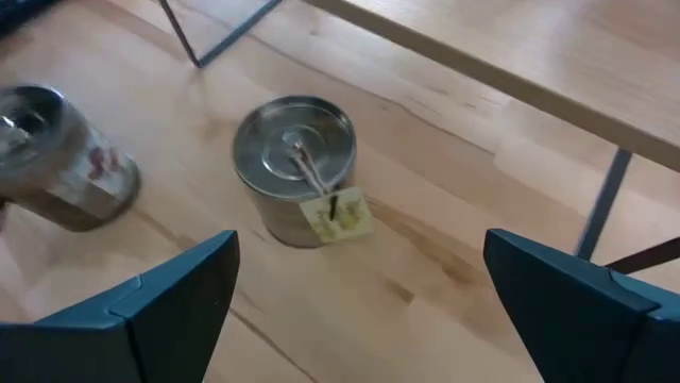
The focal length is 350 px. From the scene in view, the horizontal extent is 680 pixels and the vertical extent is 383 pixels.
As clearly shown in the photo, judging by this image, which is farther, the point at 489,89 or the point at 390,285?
the point at 489,89

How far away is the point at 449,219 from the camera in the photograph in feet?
0.91

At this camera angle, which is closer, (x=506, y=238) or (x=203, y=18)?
(x=506, y=238)

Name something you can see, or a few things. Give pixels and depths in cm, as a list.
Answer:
- tagged tin (294, 169): 20.3 cm

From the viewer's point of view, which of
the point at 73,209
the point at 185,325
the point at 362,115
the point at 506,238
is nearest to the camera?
the point at 185,325

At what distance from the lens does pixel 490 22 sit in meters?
0.17

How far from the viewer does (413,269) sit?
0.26 meters

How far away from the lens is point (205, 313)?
0.269ft

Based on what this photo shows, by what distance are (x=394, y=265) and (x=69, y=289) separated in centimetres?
24.6

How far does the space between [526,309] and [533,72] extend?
110 mm

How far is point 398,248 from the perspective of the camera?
26.7cm

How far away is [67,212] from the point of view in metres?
0.25

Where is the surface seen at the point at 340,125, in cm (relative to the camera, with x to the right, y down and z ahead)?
(0.2, -4.1, 21.7)

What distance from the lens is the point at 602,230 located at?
26.9 centimetres

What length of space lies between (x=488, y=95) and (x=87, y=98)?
39.9 centimetres

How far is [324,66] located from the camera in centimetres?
35.5

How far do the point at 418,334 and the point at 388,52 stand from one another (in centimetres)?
27.4

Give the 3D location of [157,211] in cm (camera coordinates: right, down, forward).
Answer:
(-15.0, 1.7, 28.5)
